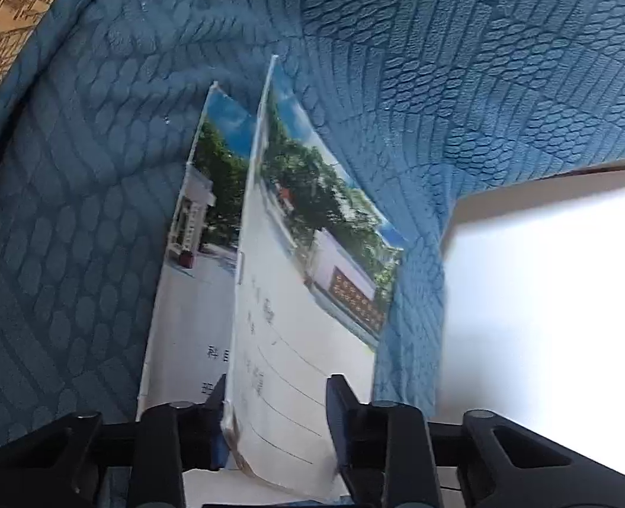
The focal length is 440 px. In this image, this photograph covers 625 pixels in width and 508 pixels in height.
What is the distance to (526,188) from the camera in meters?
0.481

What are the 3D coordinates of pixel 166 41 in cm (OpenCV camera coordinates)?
(-6.0, -9.1, 16.6)

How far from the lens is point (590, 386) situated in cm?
36.6

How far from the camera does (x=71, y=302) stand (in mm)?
126

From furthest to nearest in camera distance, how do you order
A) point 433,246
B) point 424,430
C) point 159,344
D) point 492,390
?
point 492,390 → point 433,246 → point 159,344 → point 424,430

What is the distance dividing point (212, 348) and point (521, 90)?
27.7 centimetres

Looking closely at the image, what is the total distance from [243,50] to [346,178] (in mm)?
100

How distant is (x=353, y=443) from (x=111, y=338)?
89mm

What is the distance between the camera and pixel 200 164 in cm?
17.5

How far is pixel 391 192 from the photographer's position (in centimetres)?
32.7

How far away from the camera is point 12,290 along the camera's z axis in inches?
4.38

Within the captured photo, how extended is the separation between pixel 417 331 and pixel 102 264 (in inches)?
10.07

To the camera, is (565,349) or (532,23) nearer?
(532,23)

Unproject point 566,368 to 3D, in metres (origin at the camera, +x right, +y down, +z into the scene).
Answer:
(0.261, 0.112, 0.388)

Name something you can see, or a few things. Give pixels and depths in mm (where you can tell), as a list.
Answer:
- thin photo-covered paper notebook (289, 320)
- blue textured sofa cover (496, 53): 259 mm

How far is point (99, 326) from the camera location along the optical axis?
0.133 meters

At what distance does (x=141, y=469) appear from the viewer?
67 mm

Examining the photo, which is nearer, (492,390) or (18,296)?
(18,296)
